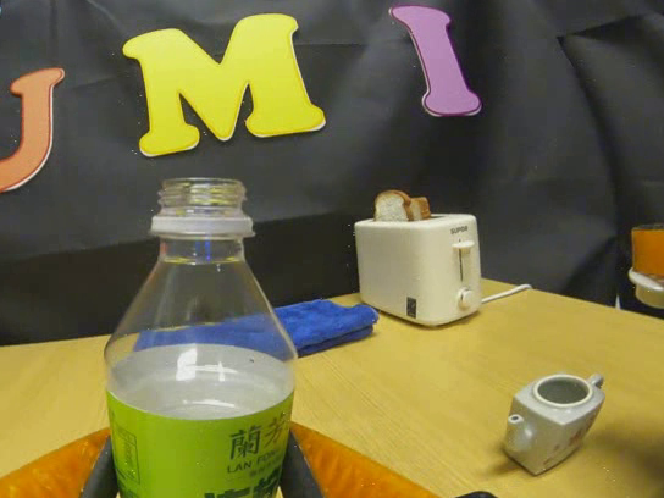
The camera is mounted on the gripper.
closest between the surface at (297,112) and the surface at (241,304) - The surface at (241,304).
measured depth of the surface at (32,313) - 525 mm.
the surface at (122,399) range from camera - 85 mm.
range to the surface at (25,178) - 513 mm.
real distance the surface at (297,112) to the surface at (25,178) - 501 mm.
the surface at (68,171) camera range - 538 mm.
